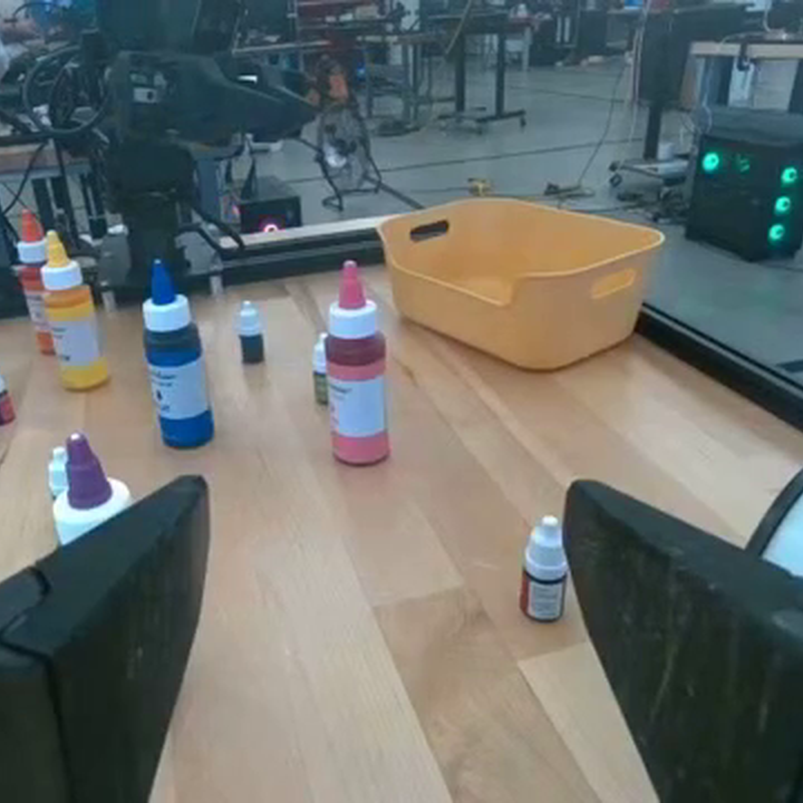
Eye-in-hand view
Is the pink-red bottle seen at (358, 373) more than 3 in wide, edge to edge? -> No
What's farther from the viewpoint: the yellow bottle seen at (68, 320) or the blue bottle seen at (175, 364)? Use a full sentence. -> Comparing the yellow bottle seen at (68, 320) with the blue bottle seen at (175, 364), the object at greater depth is the yellow bottle.
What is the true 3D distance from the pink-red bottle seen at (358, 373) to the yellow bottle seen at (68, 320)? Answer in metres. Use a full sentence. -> The distance of the pink-red bottle seen at (358, 373) from the yellow bottle seen at (68, 320) is about 0.235 m.
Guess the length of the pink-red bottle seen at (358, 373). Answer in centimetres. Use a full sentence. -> Judging from the image, the pink-red bottle seen at (358, 373) is about 11.5 cm long.
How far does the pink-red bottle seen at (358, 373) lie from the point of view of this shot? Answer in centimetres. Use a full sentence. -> Looking through the camera, the pink-red bottle seen at (358, 373) is about 40.0 cm away.
